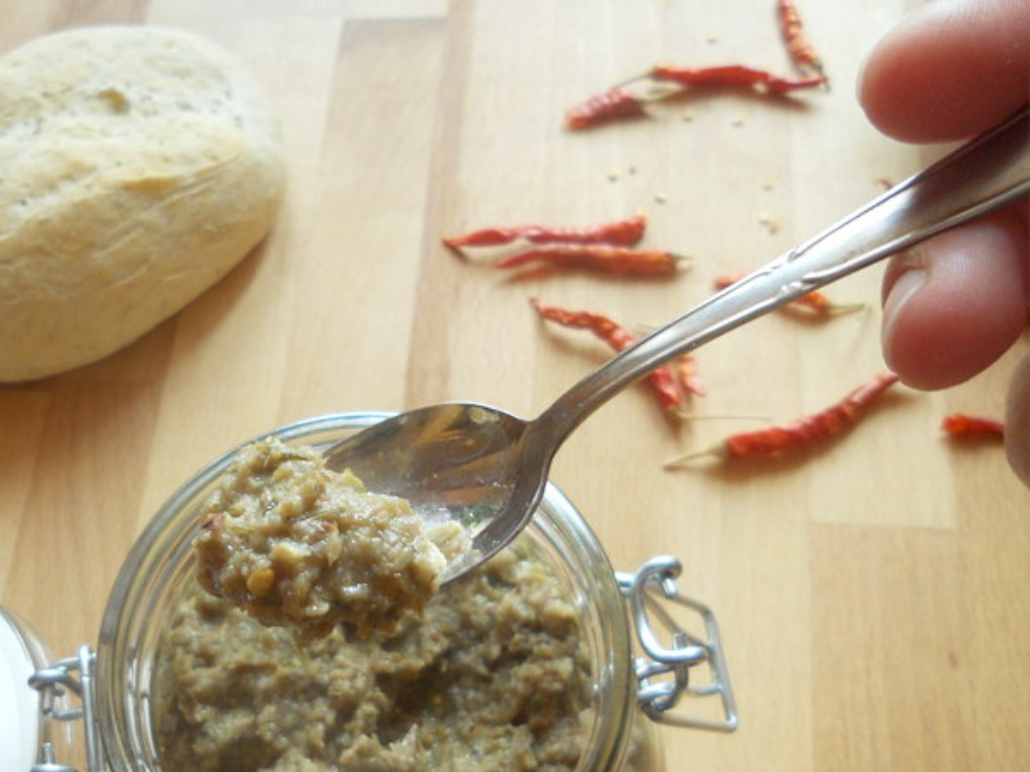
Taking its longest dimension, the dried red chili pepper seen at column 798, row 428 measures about 0.058 metres.
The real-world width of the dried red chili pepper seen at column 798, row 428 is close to 0.007 metres.
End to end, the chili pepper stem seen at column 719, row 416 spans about 0.024 metres.
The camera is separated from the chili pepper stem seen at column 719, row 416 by 0.340 metres.
